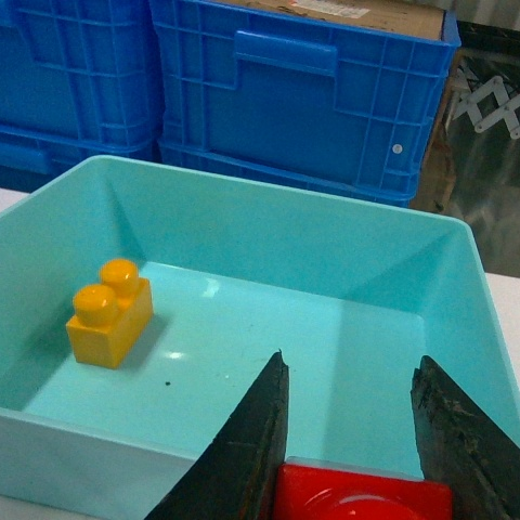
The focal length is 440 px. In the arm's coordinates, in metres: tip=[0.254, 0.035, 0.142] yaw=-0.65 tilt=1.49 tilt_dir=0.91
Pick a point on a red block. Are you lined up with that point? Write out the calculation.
Red block: at (360, 497)
Going straight down, the gripper lands: below the picture
Error right in the picture ≈ 0.000 m
Error up in the picture ≈ -0.031 m (measured in the arm's xy plane; from this camera angle, the point appears above the landing spot)
Picture right, in the arm's axes = (cos(yaw), sin(yaw)) = (cos(-0.65), sin(-0.65)) = (0.796, -0.605)
Picture up, in the arm's axes = (-sin(yaw), cos(yaw)) = (0.605, 0.796)
Move = error right · picture right + error up · picture up = 0.000 · (0.796, -0.605) + (-0.031) · (0.605, 0.796) = (-0.019, -0.025) m
Target = tip + move = (0.254, 0.035) + (-0.019, -0.025) = (0.235, 0.010) m
Distance to move = √((-0.019)² + (-0.025)²) = 0.031 m
Lined up (within 0.02 m)? 0.031 ≥ 0.02, so no
